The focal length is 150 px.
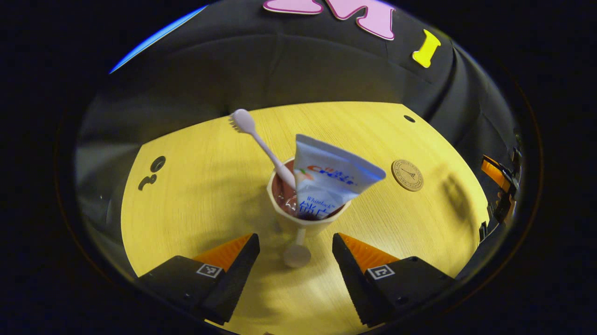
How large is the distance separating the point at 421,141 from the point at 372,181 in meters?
0.474

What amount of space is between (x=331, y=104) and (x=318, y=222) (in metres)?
0.432

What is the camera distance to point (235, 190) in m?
0.221

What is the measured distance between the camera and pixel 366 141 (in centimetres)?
31.8

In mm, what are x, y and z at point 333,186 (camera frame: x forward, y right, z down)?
(90, 22, 11)

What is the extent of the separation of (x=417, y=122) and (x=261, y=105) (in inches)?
23.40

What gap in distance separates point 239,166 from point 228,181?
0.040 meters

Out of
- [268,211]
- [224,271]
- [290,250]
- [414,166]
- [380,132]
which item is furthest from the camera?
[380,132]

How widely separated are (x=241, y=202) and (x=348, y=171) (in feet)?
0.600

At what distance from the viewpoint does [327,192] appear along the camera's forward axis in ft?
0.310

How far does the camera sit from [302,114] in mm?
368

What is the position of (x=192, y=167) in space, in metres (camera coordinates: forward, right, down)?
(0.242, -0.206, -0.009)

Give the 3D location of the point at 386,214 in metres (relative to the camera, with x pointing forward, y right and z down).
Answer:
(0.209, 0.148, 0.082)

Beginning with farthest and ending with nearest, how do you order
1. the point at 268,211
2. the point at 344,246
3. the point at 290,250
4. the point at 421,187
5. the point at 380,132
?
1. the point at 380,132
2. the point at 421,187
3. the point at 268,211
4. the point at 344,246
5. the point at 290,250

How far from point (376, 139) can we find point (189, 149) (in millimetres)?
445

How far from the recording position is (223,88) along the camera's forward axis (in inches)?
10.02

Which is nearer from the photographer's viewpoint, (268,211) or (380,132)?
(268,211)

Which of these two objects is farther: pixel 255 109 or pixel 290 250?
pixel 255 109

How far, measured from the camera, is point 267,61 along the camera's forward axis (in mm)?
226

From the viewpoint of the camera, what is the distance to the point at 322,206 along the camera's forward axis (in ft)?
0.337

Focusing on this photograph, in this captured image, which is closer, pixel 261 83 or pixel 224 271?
pixel 224 271

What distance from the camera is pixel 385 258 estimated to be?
8.0cm

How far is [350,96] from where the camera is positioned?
1.363 ft
